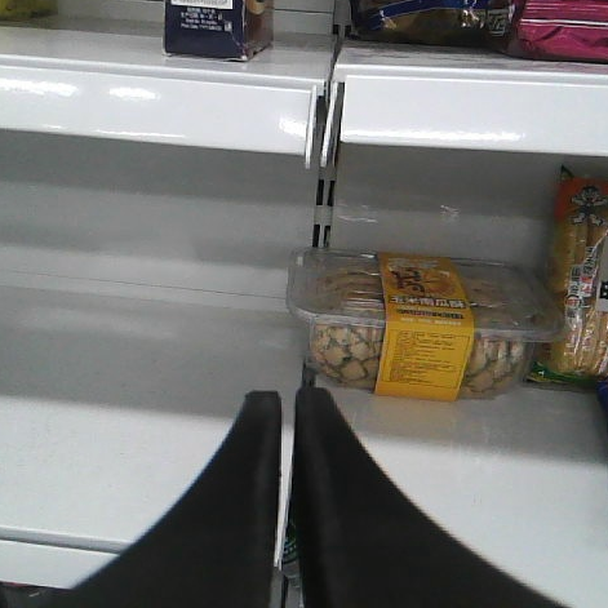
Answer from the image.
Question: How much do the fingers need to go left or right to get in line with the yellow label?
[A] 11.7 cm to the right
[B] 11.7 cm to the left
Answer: [A]

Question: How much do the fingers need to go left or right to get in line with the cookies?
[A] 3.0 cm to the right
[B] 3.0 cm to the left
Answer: [B]

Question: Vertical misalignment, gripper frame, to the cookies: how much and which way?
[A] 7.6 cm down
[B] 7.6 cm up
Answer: [B]

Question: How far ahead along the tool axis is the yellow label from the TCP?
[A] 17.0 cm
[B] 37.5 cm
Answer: [B]

